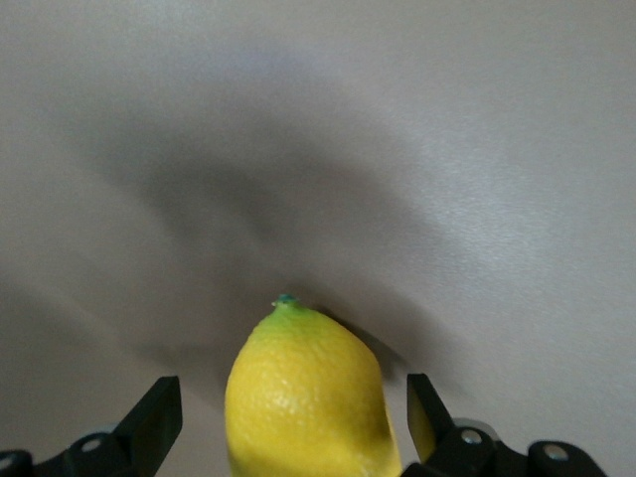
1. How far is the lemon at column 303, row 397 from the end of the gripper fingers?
Distance from the claw tips to the lemon at column 303, row 397 is estimated at 4.6 cm.
